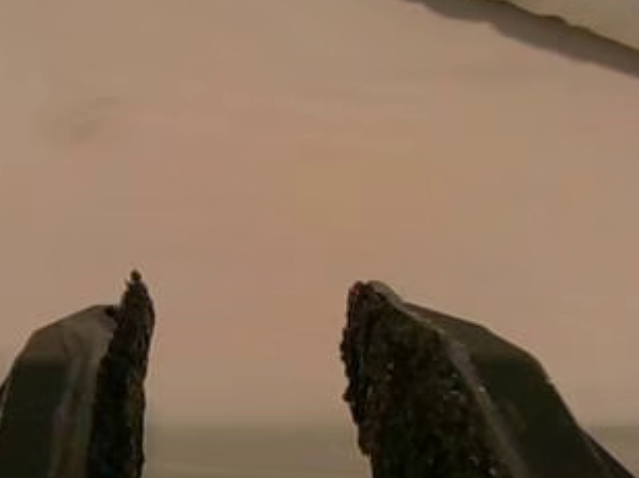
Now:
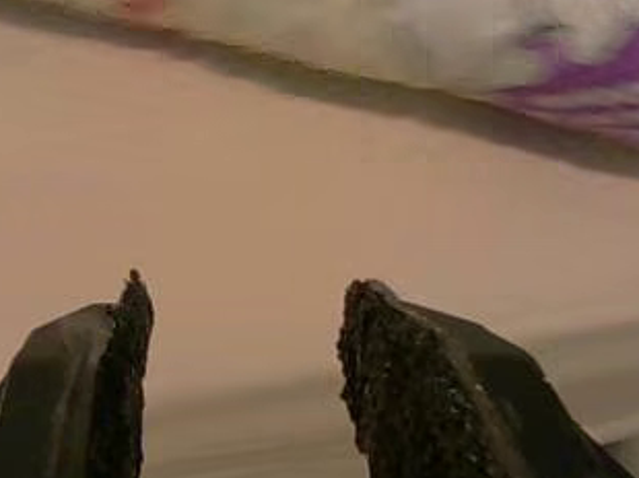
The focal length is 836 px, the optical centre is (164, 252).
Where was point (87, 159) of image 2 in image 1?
[598, 182]
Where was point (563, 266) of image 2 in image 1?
out of view
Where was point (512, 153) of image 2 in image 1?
out of view
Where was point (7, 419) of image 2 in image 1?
on the gripper
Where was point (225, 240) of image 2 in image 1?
out of view
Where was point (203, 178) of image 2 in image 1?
out of view
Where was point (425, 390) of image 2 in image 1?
on the gripper
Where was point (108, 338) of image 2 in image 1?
on the gripper
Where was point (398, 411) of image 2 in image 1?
on the gripper
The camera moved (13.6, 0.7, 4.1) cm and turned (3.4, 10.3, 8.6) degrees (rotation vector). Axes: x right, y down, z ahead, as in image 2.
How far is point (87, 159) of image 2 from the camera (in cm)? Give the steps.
In image 1: (598, 182)
Lens distortion: small
With the camera's turn undone = (598, 182) rotated by (-3.4, -10.3, -8.6) degrees = (410, 186)
Disparity in x = 410 - 87 = 323 px
Pixels from centre = 410 - 164 = 246 px
Depth = (focal length × move right - pixels from centre × move ahead) / disparity = (836 × 13.6 - 246 × 4.1) / 323 = (11369.6 - 1008.6) / 323 = 10361 / 323 = 32.1 cm
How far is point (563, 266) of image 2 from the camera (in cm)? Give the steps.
In image 1: out of view, so can't triangulate
Estimated depth ≈ 34.6 cm
